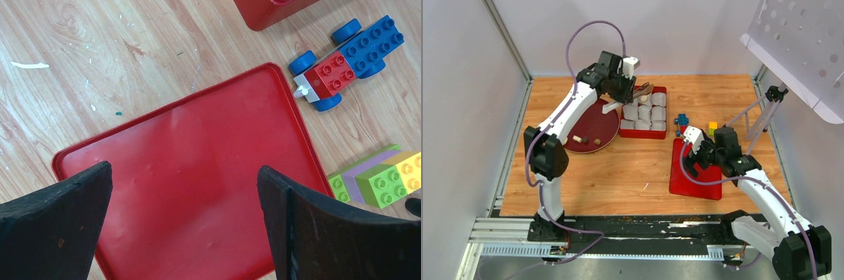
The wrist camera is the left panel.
To be level with the flat red lid located at [211, 116], the gripper must still advance 0.103 metres.
With respect to the gripper tips, the lateral displacement of the flat red lid located at [211, 116] is 0.024 metres to the right.
